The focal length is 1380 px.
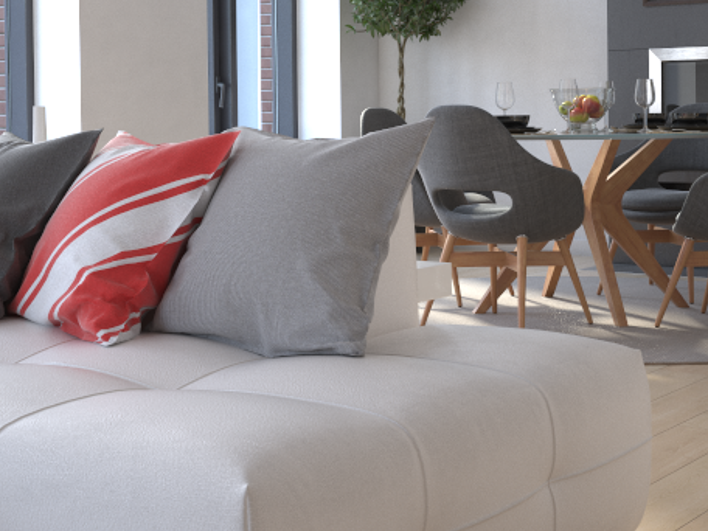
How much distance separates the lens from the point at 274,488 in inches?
69.6

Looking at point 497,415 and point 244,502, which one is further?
point 497,415

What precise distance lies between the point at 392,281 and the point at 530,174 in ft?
7.93

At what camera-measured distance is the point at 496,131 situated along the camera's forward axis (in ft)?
17.0

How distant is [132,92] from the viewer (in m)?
7.17

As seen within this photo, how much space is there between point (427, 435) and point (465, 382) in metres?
0.22

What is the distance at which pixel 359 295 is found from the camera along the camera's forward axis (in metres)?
2.48

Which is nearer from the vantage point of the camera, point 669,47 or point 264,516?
point 264,516

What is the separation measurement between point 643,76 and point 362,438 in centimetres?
613

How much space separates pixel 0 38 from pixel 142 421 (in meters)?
5.44

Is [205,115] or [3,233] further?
[205,115]

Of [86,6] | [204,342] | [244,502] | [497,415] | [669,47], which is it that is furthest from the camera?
[669,47]

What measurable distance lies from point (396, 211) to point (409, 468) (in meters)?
0.66

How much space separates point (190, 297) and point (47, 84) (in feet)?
15.3

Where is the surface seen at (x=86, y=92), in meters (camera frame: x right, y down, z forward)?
(-1.36, -0.88, 6.89)

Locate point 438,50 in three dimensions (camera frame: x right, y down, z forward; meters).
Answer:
(0.54, -1.38, 8.82)

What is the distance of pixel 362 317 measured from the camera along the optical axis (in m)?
2.45

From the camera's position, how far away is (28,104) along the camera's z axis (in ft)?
23.0

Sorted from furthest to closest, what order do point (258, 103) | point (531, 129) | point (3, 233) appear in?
1. point (258, 103)
2. point (531, 129)
3. point (3, 233)

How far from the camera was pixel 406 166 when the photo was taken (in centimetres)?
255

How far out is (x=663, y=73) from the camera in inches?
302

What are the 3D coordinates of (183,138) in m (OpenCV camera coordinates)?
(-0.94, -0.70, 7.53)

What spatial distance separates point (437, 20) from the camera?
335 inches
